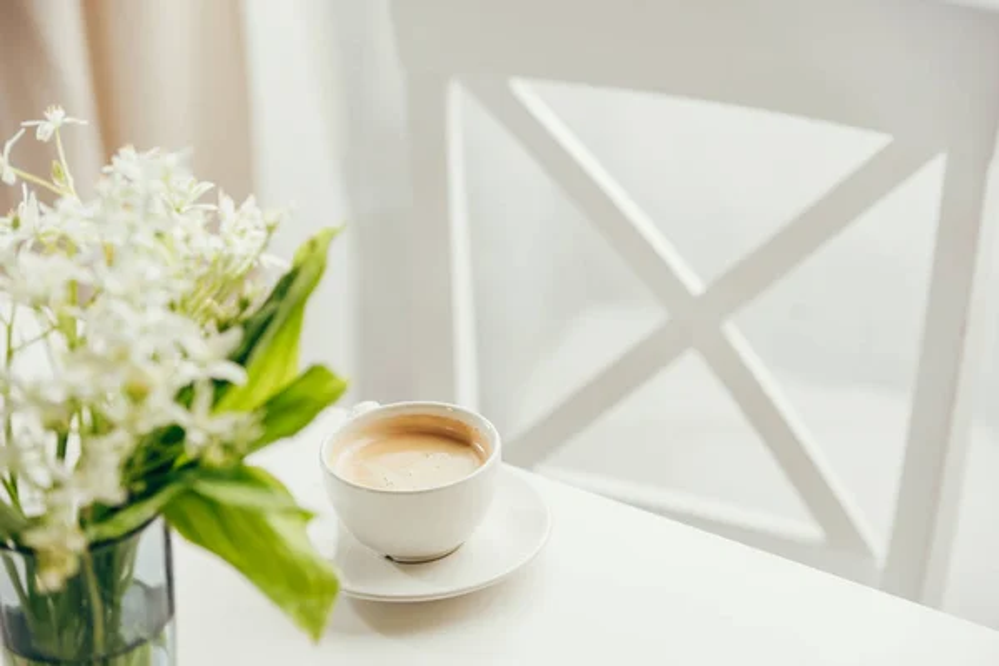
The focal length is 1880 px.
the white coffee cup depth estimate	42.0 inches.
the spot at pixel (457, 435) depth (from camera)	45.4 inches.
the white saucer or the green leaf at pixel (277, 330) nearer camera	The green leaf.
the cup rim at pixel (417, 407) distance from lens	46.0 inches.
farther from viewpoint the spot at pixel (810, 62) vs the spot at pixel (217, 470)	The spot at pixel (810, 62).
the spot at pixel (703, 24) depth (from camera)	56.5 inches.
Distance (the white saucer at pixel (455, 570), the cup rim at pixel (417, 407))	4.5 inches.
